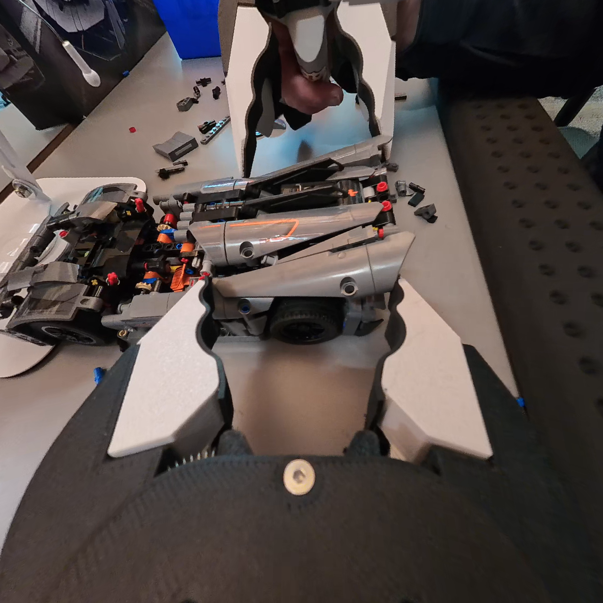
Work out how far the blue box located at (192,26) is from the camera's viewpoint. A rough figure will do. roughly 0.42 metres
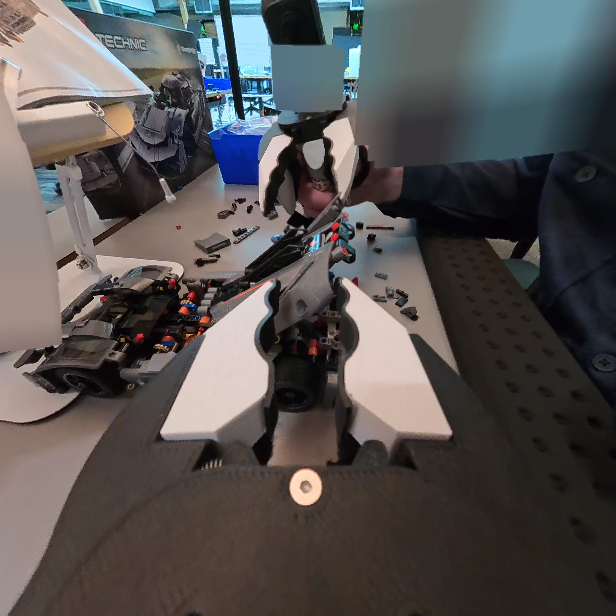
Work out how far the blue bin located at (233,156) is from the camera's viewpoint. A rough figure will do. roughly 0.57 metres
